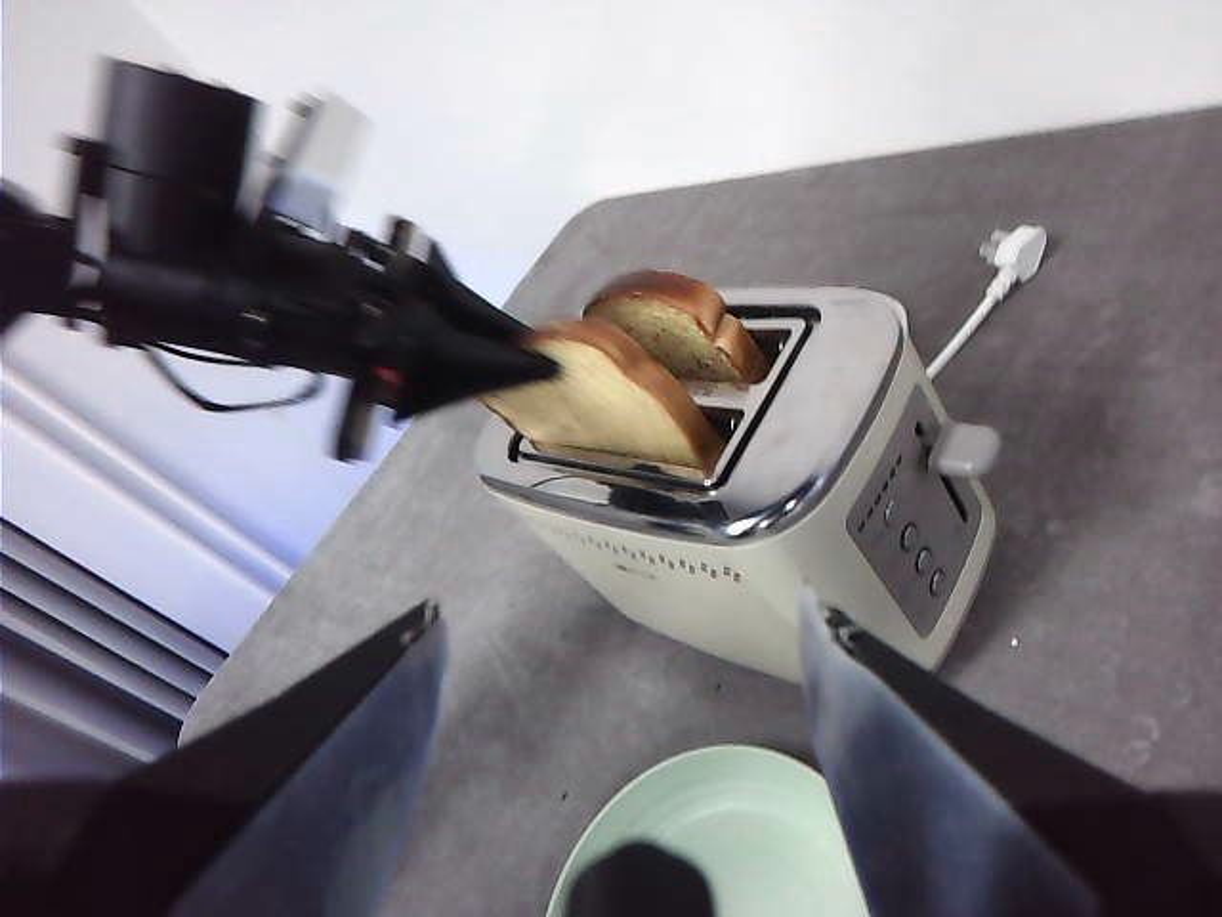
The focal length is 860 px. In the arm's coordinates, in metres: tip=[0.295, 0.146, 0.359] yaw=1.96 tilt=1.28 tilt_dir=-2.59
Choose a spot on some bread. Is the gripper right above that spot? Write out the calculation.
Bread: at (676, 316)
Going straight down, the gripper lands: below the image
Offset right in the image ≈ -0.036 m
Offset up in the image ≈ 0.301 m
Image right, in the arm's axes = (cos(yaw), sin(yaw)) = (cos(1.96), sin(1.96)) = (-0.379, 0.925)
Image up, in the arm's axes = (-sin(yaw), cos(yaw)) = (-0.925, -0.379)
Move = offset right × image right + offset up × image up = -0.036 × (-0.379, 0.925) + 0.301 × (-0.925, -0.379) = (-0.265, -0.147) m
Target = tip + move = (0.295, 0.146) + (-0.265, -0.147) = (0.030, -0.001) m
Distance to move = √((-0.265)² + (-0.147)²) = 0.303 m
Lined up (within 0.02 m)? 0.303 ≥ 0.02, so no
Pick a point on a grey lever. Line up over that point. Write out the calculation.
Grey lever: at (965, 449)
Going straight down, the gripper lands: below the image
Offset right in the image ≈ 0.068 m
Offset up in the image ≈ 0.222 m
Image right, in the arm's axes = (cos(yaw), sin(yaw)) = (cos(1.96), sin(1.96)) = (-0.379, 0.925)
Image up, in the arm's axes = (-sin(yaw), cos(yaw)) = (-0.925, -0.379)
Move = offset right × image right + offset up × image up = 0.068 × (-0.379, 0.925) + 0.222 × (-0.925, -0.379) = (-0.231, -0.021) m
Target = tip + move = (0.295, 0.146) + (-0.231, -0.021) = (0.064, 0.125) m
Distance to move = √((-0.231)² + (-0.021)²) = 0.232 m
Lined up before the move (within 0.02 m)? 0.232 ≥ 0.02, so no
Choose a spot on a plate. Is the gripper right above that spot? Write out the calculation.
Plate: at (745, 812)
Going straight down, the gripper lands: below the image
Offset right in the image ≈ -0.106 m
Offset up in the image ≈ 0.152 m
Image right, in the arm's axes = (cos(yaw), sin(yaw)) = (cos(1.96), sin(1.96)) = (-0.379, 0.925)
Image up, in the arm's axes = (-sin(yaw), cos(yaw)) = (-0.925, -0.379)
Move = offset right × image right + offset up × image up = -0.106 × (-0.379, 0.925) + 0.152 × (-0.925, -0.379) = (-0.100, -0.156) m
Target = tip + move = (0.295, 0.146) + (-0.100, -0.156) = (0.195, -0.010) m
Distance to move = √((-0.100)² + (-0.156)²) = 0.185 m
Lined up (within 0.02 m)? 0.185 ≥ 0.02, so no
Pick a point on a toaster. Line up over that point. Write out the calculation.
Toaster: at (842, 488)
Going straight down, the gripper lands: below the image
Offset right in the image ≈ 0.014 m
Offset up in the image ≈ 0.191 m
Image right, in the arm's axes = (cos(yaw), sin(yaw)) = (cos(1.96), sin(1.96)) = (-0.379, 0.925)
Image up, in the arm's axes = (-sin(yaw), cos(yaw)) = (-0.925, -0.379)
Move = offset right × image right + offset up × image up = 0.014 × (-0.379, 0.925) + 0.191 × (-0.925, -0.379) = (-0.182, -0.059) m
Target = tip + move = (0.295, 0.146) + (-0.182, -0.059) = (0.113, 0.087) m
Distance to move = √((-0.182)² + (-0.059)²) = 0.191 m
Lined up before the move (within 0.02 m)? 0.191 ≥ 0.02, so no
